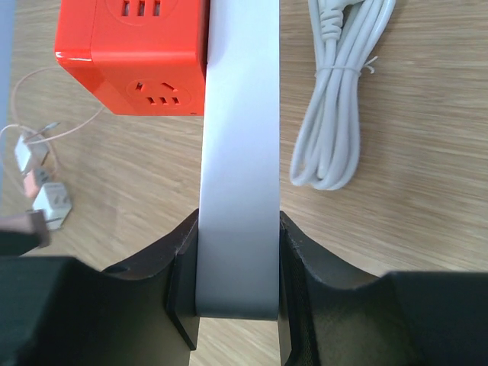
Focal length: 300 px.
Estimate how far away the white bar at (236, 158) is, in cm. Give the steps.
Physical size: about 3.1 cm
Edge pixels: (202, 157), (278, 160)
Size in the image = sqrt((278 - 202)^2 + (160 - 157)^2) = 76 px
Distance = focal length * physical size / size in the image = 300 * 3.1 / 76 = 12.2 cm
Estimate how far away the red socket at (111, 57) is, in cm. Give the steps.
Physical size: about 6.0 cm
Edge pixels: (56, 57), (206, 57)
Size in the image = 206 - 56 = 150 px
Distance = focal length * physical size / size in the image = 300 * 6.0 / 150 = 12.0 cm
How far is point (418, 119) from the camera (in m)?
0.195
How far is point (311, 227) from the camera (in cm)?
23.9
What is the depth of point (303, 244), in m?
0.103
